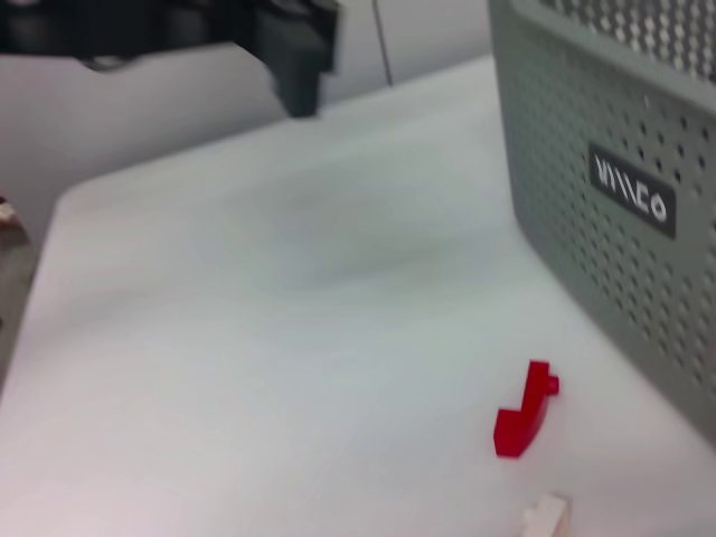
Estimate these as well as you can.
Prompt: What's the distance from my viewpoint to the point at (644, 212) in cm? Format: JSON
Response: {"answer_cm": 25.4}

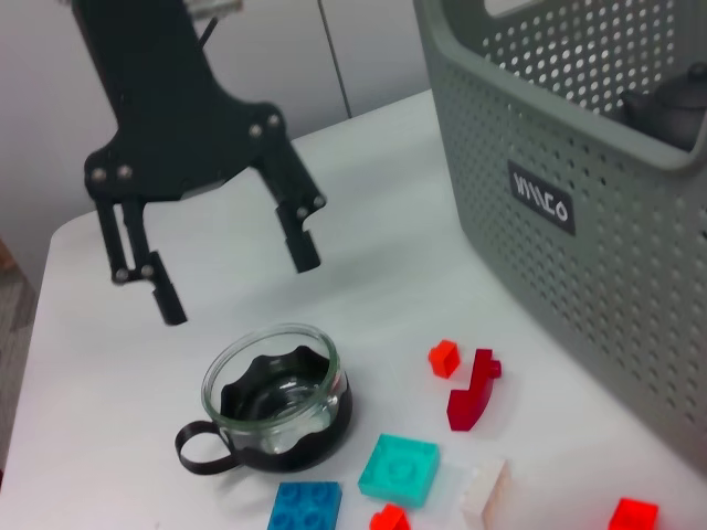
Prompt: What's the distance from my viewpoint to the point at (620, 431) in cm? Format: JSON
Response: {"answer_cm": 32.9}

